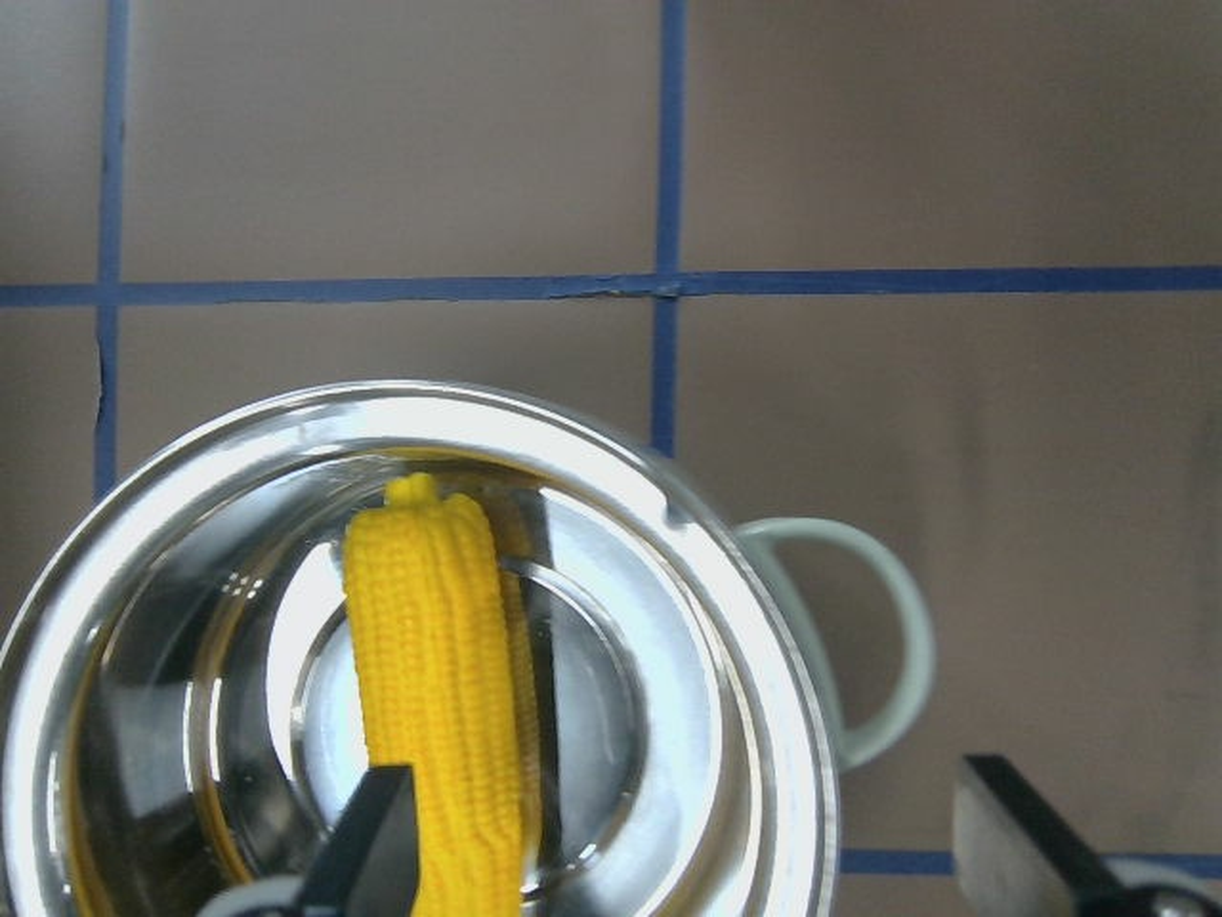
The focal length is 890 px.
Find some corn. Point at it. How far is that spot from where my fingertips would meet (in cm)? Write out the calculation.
Where the fingertips would meet: at (680, 780), depth ≈ 16.0 cm
Corn: at (434, 639), depth ≈ 28.1 cm
Forward = object depth - fingertip depth = 28.1 - 16.0 = 12.1 cm
Right of the fingertips ≈ -6.9 cm
Down from the fingertips ≈ -0.2 cm
Total distance = √(forward² + right² + down²) = √(12.1² + (-6.9)² + (-0.2)²) = 13.9 cm
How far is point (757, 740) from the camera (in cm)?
24.1
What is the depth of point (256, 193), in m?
0.38
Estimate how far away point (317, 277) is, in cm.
37.8
